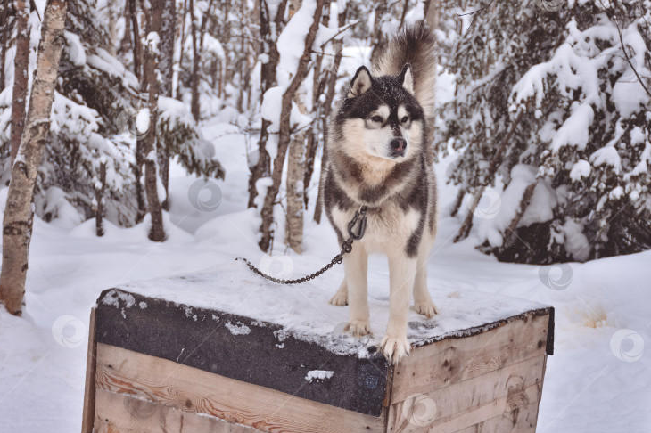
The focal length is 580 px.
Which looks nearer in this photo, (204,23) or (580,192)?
(580,192)

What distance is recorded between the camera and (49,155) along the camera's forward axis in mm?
8217

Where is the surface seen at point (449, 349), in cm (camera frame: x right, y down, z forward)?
(57, 61, 267)

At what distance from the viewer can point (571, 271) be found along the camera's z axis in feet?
21.3

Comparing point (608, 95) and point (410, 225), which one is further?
point (608, 95)

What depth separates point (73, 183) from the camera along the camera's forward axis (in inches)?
340

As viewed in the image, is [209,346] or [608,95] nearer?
[209,346]

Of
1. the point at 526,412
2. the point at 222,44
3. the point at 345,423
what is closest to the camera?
the point at 345,423

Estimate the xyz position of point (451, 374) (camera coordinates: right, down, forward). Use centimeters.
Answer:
(59, 74, 272)

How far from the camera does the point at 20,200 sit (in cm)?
494

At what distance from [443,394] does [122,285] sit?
5.65ft

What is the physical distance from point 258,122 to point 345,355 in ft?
33.5

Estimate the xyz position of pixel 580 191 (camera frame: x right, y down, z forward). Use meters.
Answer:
(3.31, -0.33, 7.52)

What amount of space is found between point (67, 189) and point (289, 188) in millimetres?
3760

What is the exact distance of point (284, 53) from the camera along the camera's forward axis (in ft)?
18.6

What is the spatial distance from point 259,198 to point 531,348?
4.40 meters

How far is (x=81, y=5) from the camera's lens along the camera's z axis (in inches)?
320

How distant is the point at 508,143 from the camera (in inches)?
346

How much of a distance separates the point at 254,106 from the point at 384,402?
16237 mm

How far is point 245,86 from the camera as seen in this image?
2349 cm

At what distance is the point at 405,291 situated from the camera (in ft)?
8.20

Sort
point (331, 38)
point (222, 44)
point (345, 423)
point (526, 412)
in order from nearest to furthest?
point (345, 423)
point (526, 412)
point (331, 38)
point (222, 44)

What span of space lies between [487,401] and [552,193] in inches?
232
